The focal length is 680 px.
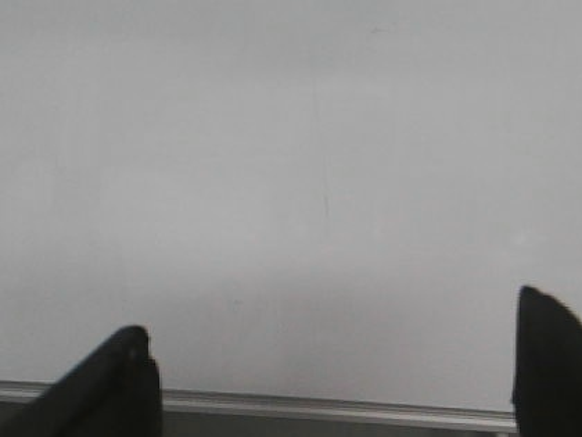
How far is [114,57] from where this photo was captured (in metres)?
0.307

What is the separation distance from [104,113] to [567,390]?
27.3 cm

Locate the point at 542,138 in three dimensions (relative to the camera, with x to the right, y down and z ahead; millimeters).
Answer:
(118, -37, 309)

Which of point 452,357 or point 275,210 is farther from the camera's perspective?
point 452,357

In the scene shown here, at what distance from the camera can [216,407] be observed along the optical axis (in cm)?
43.1

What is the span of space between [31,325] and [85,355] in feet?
0.119

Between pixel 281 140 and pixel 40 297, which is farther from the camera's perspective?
pixel 40 297

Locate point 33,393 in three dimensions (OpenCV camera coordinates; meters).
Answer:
(-0.157, 0.107, 0.439)

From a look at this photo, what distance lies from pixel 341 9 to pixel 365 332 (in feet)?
0.625

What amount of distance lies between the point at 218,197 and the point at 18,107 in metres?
0.101

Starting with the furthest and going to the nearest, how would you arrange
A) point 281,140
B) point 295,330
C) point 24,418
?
point 295,330 → point 281,140 → point 24,418

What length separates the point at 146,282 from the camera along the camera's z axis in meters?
0.386

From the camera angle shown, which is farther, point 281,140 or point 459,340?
point 459,340

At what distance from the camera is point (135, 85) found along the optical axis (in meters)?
0.314

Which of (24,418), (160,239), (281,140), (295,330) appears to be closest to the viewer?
(24,418)

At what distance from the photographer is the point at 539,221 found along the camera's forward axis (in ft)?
1.104

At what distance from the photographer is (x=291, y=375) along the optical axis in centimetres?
42.0

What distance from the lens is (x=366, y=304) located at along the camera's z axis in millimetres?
381

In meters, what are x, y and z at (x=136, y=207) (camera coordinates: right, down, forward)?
(-0.079, -0.006, 0.356)

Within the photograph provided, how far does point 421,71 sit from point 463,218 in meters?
0.084

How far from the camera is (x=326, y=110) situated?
0.312 m

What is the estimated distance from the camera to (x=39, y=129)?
0.334m

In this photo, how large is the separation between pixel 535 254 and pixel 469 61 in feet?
0.381
